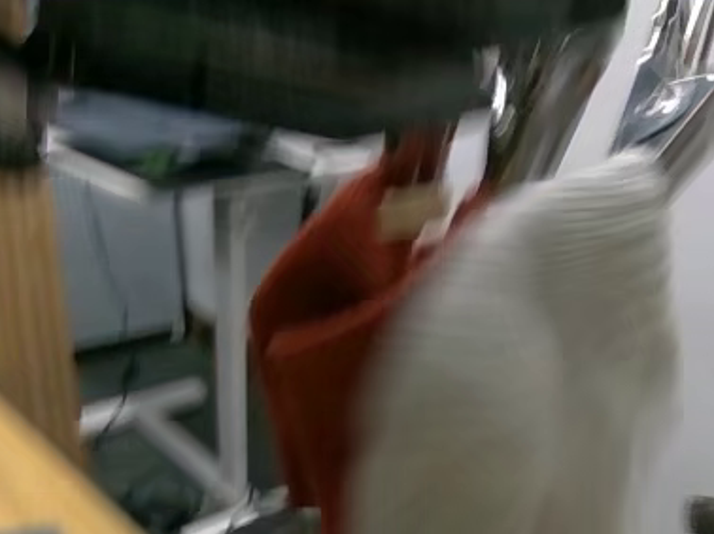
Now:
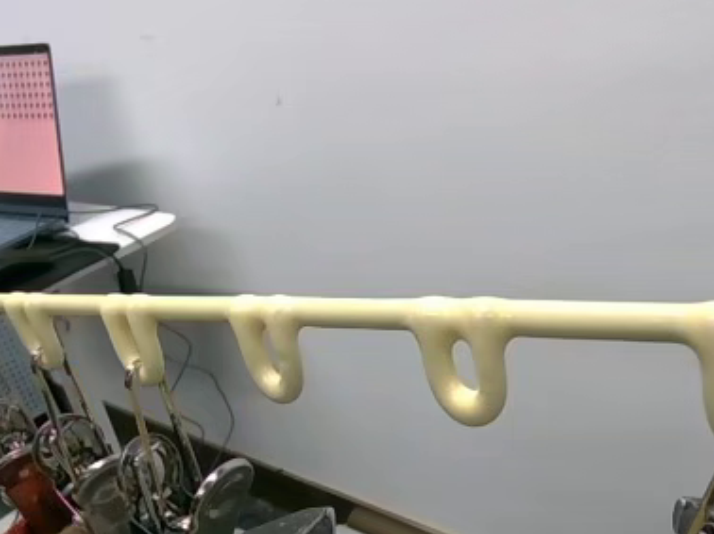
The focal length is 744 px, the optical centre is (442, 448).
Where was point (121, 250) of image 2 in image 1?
[312, 178]
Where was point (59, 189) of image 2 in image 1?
hidden
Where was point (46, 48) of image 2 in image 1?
out of view
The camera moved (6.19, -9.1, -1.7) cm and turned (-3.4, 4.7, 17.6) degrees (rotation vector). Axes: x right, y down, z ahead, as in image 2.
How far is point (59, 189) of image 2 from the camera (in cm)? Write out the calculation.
Match in image 1: hidden, so can't triangulate
Estimated depth ≈ 112.1 cm
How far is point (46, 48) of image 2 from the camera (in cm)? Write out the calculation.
Match in image 1: out of view, so can't triangulate
Estimated depth ≈ 105.6 cm
